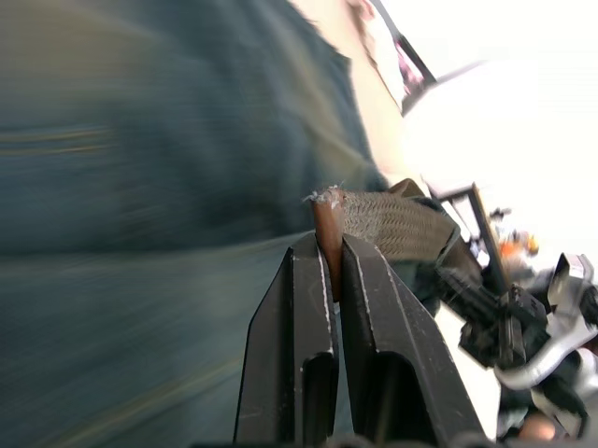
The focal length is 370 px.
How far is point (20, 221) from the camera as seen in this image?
0.349 feet

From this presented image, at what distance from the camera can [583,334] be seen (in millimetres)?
233

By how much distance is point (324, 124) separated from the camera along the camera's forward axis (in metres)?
0.323

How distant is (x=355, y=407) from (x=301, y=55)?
32.8 centimetres

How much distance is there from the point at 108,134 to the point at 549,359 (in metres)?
0.280

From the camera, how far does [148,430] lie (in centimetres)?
11.4

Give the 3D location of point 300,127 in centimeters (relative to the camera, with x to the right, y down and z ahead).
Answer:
(0.1, -7.0, 27.1)

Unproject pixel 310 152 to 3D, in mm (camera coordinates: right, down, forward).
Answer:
(9, -51, 271)

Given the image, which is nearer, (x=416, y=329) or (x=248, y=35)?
(x=416, y=329)

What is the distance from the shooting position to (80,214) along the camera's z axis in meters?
0.121

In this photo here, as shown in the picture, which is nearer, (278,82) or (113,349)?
(113,349)

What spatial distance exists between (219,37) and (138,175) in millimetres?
124

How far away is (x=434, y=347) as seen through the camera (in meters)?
0.062

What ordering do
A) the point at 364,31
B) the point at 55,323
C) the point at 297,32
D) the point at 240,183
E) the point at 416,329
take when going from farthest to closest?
the point at 364,31 > the point at 297,32 > the point at 240,183 > the point at 55,323 > the point at 416,329

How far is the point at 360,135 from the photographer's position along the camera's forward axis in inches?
16.42

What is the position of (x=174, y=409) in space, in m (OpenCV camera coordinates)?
(-0.042, 0.062, 0.123)

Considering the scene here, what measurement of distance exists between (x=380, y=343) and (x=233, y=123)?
0.170 meters

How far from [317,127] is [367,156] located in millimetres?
121

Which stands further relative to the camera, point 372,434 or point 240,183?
point 240,183

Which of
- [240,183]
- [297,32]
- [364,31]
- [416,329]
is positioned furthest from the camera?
[364,31]

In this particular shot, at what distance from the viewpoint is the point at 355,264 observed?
7.8 cm

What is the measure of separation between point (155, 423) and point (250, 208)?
0.355ft

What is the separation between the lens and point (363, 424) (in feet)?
0.221
